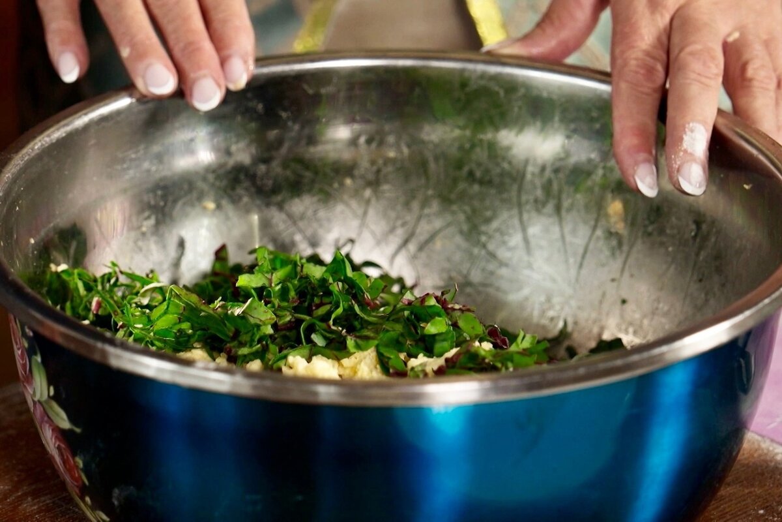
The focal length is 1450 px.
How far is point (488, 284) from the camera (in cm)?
62.0
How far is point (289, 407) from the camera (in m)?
0.397
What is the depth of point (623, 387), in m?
0.407
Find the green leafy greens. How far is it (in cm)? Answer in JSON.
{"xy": [293, 317], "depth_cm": 49.1}
